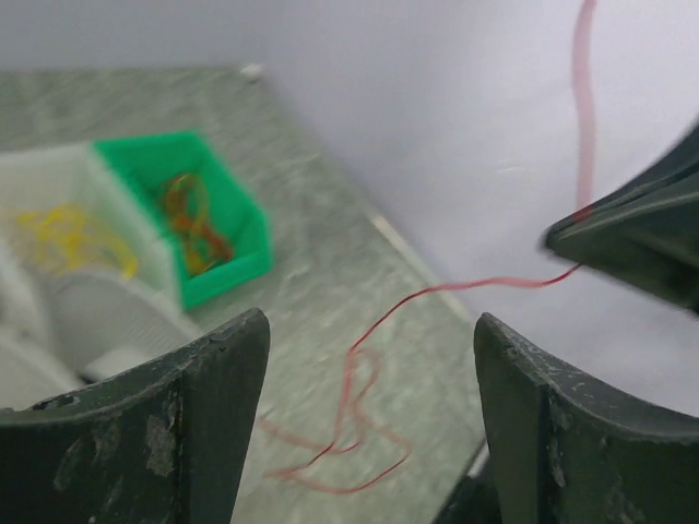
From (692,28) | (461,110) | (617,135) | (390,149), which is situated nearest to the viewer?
(692,28)

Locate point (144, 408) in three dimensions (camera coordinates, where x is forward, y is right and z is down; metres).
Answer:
(0.079, -0.033, 0.024)

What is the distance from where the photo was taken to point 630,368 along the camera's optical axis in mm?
666

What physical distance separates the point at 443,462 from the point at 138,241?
1.356 ft

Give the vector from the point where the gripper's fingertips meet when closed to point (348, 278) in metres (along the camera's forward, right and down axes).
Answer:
(0.510, -0.006, 0.005)

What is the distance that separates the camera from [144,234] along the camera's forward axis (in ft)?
1.482

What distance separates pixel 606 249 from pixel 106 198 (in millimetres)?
440

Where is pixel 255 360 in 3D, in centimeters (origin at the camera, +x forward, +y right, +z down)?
(13.7, -2.6, 2.8)

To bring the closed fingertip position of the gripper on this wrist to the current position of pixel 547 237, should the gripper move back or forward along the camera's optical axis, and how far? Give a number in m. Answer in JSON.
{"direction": "forward", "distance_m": 0.060}

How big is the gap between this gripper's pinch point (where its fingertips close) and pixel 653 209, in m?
0.143

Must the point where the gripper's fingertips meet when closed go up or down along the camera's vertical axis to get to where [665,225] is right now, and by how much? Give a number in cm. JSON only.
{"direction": "up", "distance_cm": 3.5}

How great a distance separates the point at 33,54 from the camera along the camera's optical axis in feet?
1.942

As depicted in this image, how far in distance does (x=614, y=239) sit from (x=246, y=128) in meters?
0.642

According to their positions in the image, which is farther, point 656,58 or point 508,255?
point 508,255

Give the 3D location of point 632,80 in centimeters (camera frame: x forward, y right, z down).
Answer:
(54.3, 34.5, -22.2)

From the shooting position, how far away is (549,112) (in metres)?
0.613

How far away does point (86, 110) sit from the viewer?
610mm

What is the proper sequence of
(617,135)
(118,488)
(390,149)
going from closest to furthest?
(118,488) → (617,135) → (390,149)

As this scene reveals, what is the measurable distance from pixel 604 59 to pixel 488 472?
529 mm

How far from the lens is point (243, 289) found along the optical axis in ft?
1.848

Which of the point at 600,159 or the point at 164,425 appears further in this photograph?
the point at 600,159

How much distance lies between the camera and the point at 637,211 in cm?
19.9

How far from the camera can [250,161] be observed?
0.707 metres

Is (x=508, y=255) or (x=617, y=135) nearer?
(x=617, y=135)

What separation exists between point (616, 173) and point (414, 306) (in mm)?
328

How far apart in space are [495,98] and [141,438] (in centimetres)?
67.3

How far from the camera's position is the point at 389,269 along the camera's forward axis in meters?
0.714
